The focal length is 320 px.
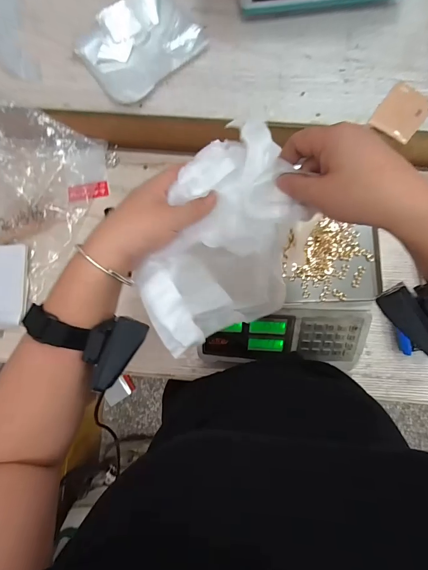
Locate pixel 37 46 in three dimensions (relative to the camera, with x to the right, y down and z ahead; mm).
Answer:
(-303, -409, 565)

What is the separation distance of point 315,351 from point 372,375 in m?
0.125

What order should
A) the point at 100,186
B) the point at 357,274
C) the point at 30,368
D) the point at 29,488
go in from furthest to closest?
the point at 100,186, the point at 357,274, the point at 30,368, the point at 29,488

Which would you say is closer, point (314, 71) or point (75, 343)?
point (75, 343)

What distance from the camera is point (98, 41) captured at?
55.4 cm

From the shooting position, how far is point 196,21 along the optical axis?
57.4cm

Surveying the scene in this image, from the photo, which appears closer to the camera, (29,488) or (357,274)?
(29,488)

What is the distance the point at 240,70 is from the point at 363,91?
20.7cm

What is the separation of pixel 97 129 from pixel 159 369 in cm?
44.1

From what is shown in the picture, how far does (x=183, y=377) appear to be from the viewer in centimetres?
58.4

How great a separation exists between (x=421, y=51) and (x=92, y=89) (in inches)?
21.73

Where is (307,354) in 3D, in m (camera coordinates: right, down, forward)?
(0.160, 0.120, 0.547)

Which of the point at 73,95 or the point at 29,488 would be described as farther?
the point at 73,95

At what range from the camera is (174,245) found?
32.7cm

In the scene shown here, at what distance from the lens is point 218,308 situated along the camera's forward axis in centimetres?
35.9

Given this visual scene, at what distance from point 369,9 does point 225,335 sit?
23.88 inches

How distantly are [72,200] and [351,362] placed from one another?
597 mm

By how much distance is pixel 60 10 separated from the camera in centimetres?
63.0

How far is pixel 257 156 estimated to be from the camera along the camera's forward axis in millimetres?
386

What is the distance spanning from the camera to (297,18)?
572 mm

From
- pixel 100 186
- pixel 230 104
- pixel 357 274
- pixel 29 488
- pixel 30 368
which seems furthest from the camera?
pixel 100 186

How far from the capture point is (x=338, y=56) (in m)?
0.557

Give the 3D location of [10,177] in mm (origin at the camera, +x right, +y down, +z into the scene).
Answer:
(-373, -195, 596)
